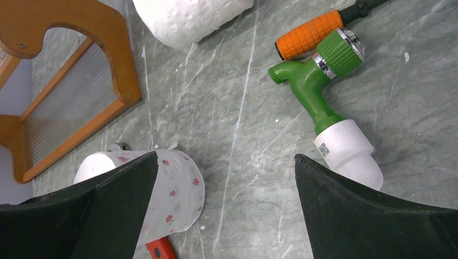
Turn the photo upside down with a half-turn. Is the green hose fitting @ 337,58 then to the left or right of the rose-print roll @ 175,205? left
If the rose-print roll @ 175,205 were packed so it is in the same image column as the green hose fitting @ 337,58, would that mean pushing it left? no
